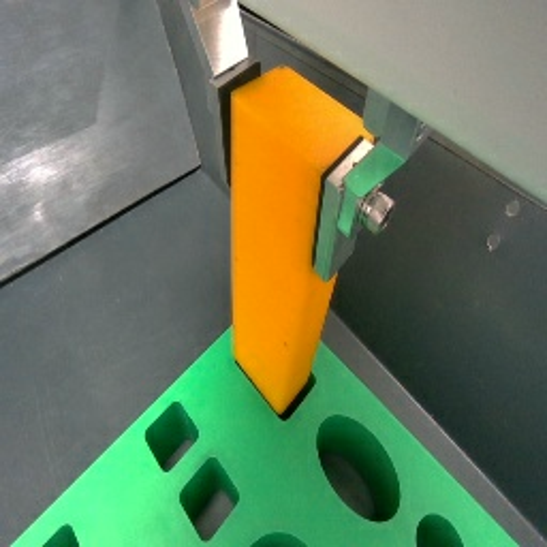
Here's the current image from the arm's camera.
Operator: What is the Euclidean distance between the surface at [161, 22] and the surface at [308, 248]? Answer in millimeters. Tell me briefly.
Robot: About 406 mm, straight-line.
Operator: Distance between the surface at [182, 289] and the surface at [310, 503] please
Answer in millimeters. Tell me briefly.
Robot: Roughly 202 mm.
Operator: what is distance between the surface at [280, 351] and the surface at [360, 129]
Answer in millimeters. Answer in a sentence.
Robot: That's roughly 101 mm.
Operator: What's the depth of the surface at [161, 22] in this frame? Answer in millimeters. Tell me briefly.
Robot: Around 426 mm.
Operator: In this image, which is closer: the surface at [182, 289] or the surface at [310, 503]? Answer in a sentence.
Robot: The surface at [310, 503] is closer.
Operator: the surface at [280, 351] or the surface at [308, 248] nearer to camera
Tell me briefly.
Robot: Should be the surface at [308, 248].
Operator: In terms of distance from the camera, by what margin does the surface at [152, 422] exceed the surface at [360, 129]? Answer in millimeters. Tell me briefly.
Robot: By about 96 mm.
